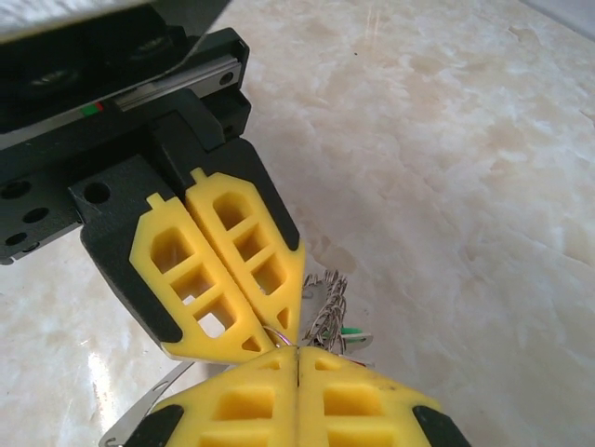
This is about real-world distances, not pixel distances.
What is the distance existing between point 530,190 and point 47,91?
0.36 meters

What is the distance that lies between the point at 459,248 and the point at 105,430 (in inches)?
11.24

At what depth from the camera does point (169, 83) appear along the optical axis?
11.4 cm

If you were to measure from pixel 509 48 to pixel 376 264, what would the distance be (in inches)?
13.59

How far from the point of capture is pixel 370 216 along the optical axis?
12.38 inches

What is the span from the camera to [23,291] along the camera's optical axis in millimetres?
287

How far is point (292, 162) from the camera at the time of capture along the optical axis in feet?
1.15

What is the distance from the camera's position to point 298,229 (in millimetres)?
310

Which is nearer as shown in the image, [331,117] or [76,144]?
[76,144]

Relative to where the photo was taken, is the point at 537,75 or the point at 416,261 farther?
the point at 537,75

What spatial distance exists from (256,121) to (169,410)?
0.35 m

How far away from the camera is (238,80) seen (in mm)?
137

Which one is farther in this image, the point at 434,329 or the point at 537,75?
the point at 537,75

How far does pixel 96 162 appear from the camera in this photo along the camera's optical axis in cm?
10.2

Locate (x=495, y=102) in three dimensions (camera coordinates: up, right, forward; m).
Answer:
(0.132, 0.210, 0.386)

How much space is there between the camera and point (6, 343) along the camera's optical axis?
26.5 cm

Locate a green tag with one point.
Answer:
[351,331]

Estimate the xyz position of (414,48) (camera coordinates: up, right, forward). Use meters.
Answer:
(0.218, 0.142, 0.444)
